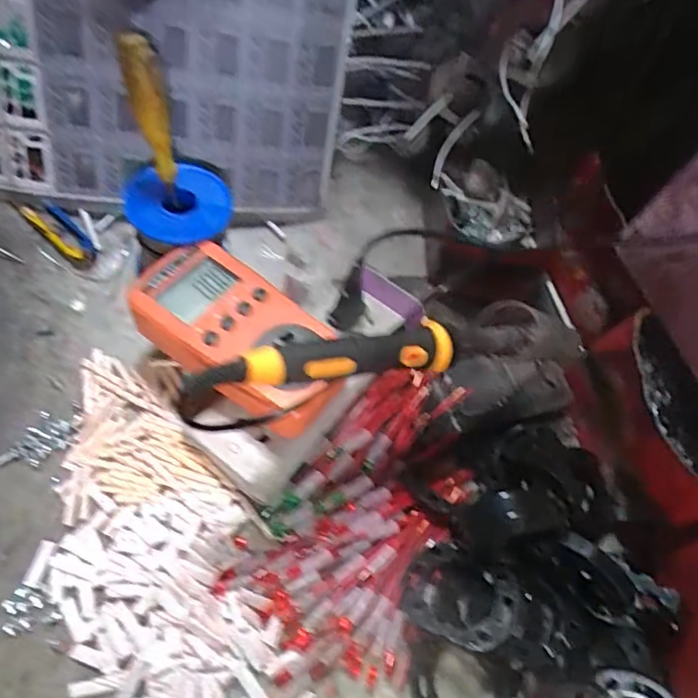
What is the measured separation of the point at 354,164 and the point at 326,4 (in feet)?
0.478

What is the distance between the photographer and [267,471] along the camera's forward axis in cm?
30.7

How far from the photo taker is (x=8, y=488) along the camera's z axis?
0.983 feet

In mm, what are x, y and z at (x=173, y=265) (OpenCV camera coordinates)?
(-104, -49, 330)

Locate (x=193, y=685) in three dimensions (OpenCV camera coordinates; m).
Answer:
(-0.076, 0.165, 0.270)

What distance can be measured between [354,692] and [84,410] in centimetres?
21.8

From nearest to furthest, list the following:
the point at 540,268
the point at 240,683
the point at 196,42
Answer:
the point at 240,683, the point at 196,42, the point at 540,268

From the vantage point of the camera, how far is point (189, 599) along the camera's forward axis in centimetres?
28.6

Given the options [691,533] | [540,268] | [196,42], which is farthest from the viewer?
[540,268]

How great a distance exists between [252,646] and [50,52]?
0.367 meters

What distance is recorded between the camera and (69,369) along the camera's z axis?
341 mm

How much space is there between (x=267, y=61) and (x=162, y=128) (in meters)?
0.089

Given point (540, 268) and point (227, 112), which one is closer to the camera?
point (227, 112)

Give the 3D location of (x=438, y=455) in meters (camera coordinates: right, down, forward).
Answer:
(0.056, 0.067, 0.355)

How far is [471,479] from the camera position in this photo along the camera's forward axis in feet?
1.165

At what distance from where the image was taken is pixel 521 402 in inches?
15.25

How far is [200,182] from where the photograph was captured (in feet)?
1.174

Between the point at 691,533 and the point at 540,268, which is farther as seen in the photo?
the point at 540,268

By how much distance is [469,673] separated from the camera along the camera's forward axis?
0.304 m

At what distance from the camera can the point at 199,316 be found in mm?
312

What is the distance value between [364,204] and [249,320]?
0.682 feet

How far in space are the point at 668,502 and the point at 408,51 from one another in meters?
0.351

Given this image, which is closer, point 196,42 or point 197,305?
point 197,305
